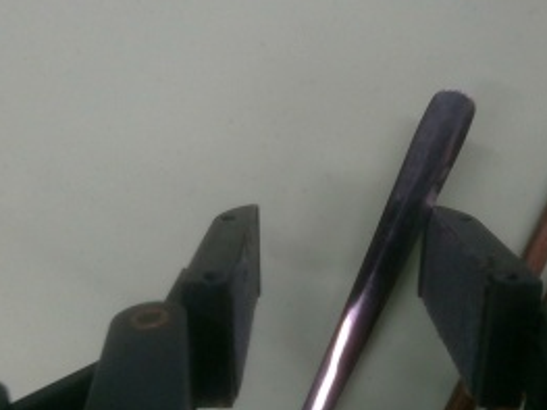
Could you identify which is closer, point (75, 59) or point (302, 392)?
point (302, 392)

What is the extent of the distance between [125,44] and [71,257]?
2.71 inches

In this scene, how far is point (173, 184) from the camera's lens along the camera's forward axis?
13.7 centimetres

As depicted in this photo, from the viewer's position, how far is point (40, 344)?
150mm

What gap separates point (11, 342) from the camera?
0.505ft

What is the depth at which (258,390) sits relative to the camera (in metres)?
0.126

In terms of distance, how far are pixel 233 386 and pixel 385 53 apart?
0.090 meters

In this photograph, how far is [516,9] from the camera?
10.8cm

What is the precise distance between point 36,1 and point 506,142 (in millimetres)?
153

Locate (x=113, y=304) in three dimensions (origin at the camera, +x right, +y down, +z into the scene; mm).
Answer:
(-49, 31, 142)

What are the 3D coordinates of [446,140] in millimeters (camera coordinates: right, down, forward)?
(36, -14, 93)

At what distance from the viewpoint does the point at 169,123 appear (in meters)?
0.138

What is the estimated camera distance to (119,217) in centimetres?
14.2

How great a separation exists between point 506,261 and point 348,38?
76 mm

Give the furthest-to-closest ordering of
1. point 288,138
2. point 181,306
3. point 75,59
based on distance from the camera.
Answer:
point 75,59 → point 288,138 → point 181,306

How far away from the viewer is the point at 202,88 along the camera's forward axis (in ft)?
0.442

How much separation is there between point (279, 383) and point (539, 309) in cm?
7.8

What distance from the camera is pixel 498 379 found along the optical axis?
0.068m

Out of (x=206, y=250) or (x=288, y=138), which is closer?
(x=206, y=250)

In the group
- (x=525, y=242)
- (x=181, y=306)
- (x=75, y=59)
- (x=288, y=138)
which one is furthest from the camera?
(x=75, y=59)

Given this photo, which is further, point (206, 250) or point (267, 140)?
point (267, 140)

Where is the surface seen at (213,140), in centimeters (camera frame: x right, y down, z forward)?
(-1.7, -1.9, 13.3)

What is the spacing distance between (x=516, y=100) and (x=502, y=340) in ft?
0.219
